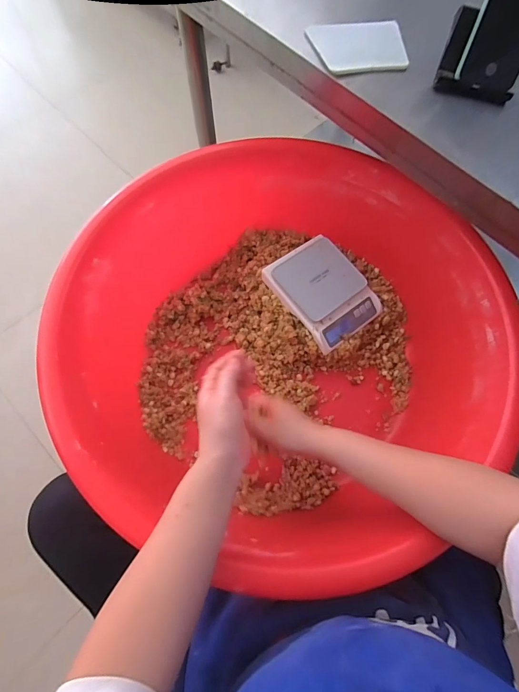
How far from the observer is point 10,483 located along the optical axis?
111.6cm

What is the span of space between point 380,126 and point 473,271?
0.25 meters

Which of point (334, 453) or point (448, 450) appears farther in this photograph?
point (448, 450)

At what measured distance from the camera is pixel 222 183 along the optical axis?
1.956 feet

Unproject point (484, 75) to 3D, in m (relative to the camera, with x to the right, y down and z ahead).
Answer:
(0.278, -0.335, 0.435)

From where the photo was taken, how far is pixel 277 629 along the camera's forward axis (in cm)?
37.2

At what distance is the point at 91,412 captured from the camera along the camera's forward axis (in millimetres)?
448

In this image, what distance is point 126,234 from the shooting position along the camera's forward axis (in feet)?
1.76

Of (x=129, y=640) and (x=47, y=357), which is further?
(x=47, y=357)

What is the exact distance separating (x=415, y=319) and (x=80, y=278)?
552 millimetres

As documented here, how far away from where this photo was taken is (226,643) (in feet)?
1.25

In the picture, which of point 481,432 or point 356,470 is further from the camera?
point 481,432

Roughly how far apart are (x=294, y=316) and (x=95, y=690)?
1.654 ft

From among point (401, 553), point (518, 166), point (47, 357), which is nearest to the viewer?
point (401, 553)

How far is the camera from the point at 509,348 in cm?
47.5

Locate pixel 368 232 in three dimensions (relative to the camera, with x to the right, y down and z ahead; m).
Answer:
(0.199, -0.208, 0.640)

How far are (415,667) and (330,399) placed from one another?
0.43m

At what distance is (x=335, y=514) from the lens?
0.50m

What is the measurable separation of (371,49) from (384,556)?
61.9 cm

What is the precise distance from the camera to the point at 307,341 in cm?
60.7

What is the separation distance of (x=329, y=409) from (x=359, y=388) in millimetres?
70

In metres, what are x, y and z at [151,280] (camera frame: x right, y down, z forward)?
(-0.190, -0.116, 0.616)

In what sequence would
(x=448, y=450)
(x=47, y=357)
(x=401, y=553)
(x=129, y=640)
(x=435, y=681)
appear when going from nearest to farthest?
(x=435, y=681) < (x=129, y=640) < (x=401, y=553) < (x=47, y=357) < (x=448, y=450)
